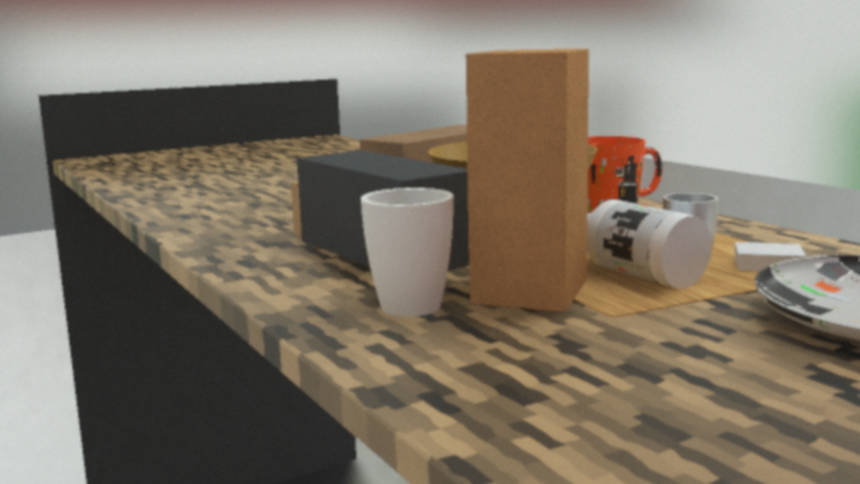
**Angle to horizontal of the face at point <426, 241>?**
84 degrees

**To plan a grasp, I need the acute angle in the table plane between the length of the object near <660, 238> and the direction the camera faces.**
33 degrees

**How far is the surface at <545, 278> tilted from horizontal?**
90 degrees

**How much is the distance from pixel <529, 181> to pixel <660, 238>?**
13.8 centimetres

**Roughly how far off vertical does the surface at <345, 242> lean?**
0 degrees

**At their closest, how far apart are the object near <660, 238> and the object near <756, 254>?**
5.0 centimetres

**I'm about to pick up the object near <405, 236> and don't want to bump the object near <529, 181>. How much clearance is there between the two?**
1.3 centimetres

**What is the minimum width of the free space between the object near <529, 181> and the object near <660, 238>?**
2.0 centimetres

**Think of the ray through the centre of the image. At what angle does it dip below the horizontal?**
14 degrees

